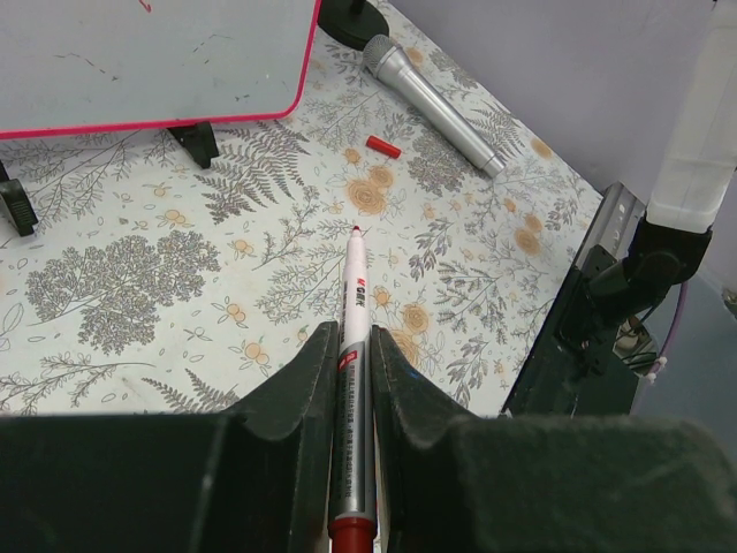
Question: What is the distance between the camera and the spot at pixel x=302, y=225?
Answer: 422 mm

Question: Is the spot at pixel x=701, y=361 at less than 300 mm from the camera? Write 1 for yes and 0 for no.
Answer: 0

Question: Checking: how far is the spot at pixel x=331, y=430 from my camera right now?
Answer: 103 mm

